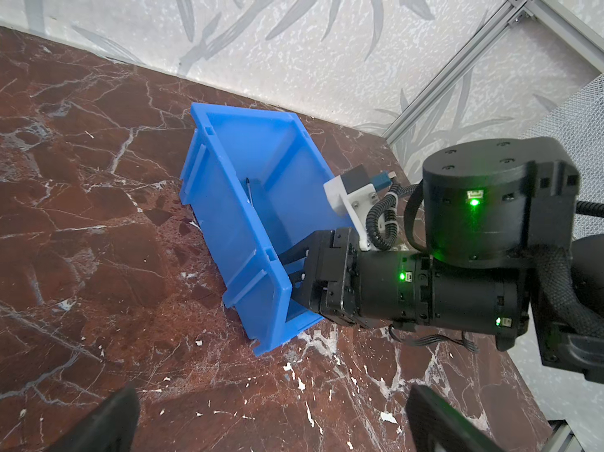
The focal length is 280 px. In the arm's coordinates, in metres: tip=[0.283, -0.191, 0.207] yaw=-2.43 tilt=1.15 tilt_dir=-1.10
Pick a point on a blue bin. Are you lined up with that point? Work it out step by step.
Blue bin: at (246, 157)
Where the gripper would land if lowered vertically: (158, 438)
Error right in the picture ≈ 0.039 m
Error up in the picture ≈ 0.303 m
Picture right, in the arm's axes = (cos(yaw), sin(yaw)) = (cos(-2.43), sin(-2.43)) = (-0.757, -0.653)
Picture up, in the arm's axes = (-sin(yaw), cos(yaw)) = (0.653, -0.757)
Move = error right × picture right + error up × picture up = 0.039 × (-0.757, -0.653) + 0.303 × (0.653, -0.757) = (0.168, -0.255) m
New position = tip + move = (0.283, -0.191) + (0.168, -0.255) = (0.451, -0.446) m
Length of the move = √(0.168² + (-0.255)²) = 0.305 m
Lined up (within 0.02 m)? 0.305 ≥ 0.02, so no
